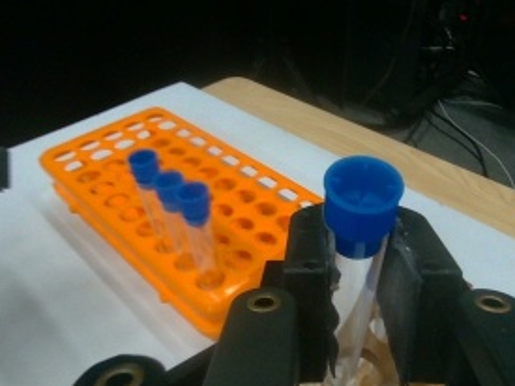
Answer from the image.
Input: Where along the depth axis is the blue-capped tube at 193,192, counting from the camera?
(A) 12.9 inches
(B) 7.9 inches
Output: B
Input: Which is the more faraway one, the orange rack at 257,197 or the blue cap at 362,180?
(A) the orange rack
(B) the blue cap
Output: A
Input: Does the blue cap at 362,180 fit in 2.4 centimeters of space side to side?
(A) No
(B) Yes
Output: B
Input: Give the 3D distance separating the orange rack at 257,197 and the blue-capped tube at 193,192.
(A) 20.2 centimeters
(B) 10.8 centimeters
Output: B
